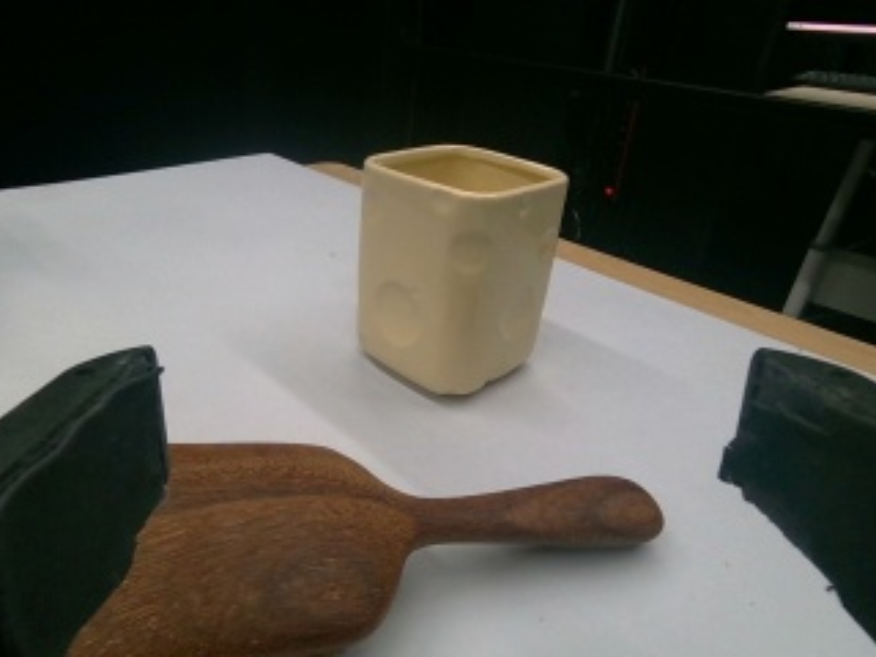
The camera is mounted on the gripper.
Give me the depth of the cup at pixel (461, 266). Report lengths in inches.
10.4 inches

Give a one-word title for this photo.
Tabletop

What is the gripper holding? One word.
Nothing

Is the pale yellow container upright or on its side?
Standing upright

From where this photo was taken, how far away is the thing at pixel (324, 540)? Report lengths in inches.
6.9 inches

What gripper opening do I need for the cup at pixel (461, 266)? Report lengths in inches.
3.8 inches

